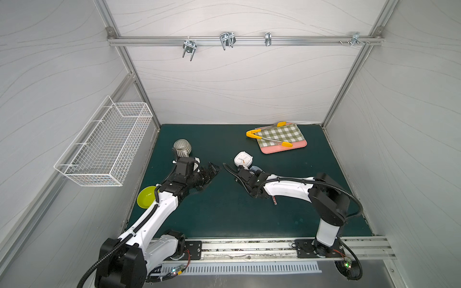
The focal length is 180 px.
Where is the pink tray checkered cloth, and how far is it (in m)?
(274, 139), 1.158 m
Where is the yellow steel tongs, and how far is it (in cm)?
(251, 133), 115.7 cm
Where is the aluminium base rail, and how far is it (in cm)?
(377, 248), 77.4 cm
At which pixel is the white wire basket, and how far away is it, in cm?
(105, 152), 69.6 cm
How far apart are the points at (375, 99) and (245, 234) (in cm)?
88.9
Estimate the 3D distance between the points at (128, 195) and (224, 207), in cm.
50.9
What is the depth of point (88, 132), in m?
0.649
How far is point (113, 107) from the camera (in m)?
0.765
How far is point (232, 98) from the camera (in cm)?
114.7
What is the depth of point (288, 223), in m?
0.826
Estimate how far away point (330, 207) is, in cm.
47.2
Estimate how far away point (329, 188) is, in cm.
50.0
